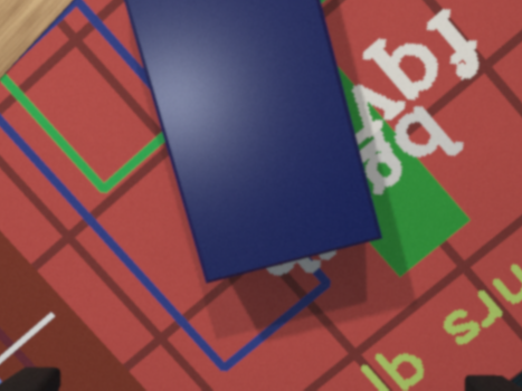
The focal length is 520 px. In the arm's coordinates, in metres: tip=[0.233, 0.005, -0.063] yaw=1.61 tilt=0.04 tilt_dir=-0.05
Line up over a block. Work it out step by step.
Block: pixel (245, 80)
Spot straight below the gripper: (260, 316)
Gap right in the picture: about -0.003 m
Gap up in the picture: about 0.056 m
Picture right, in the arm's axes = (cos(yaw), sin(yaw)) = (cos(1.61), sin(1.61)) = (-0.039, 0.999)
Picture up, in the arm's axes = (-sin(yaw), cos(yaw)) = (-0.999, -0.039)
Move = gap right * picture right + gap up * picture up = -0.003 * (-0.039, 0.999) + 0.056 * (-0.999, -0.039) = (-0.056, -0.005) m
Goal = tip + move = (0.233, 0.005) + (-0.056, -0.005) = (0.177, 0.000) m
Length of the move = sqrt((-0.056)^2 + (-0.005)^2) = 0.056 m
Lined up before the move (within 0.02 m)? 0.056 >= 0.02, so no
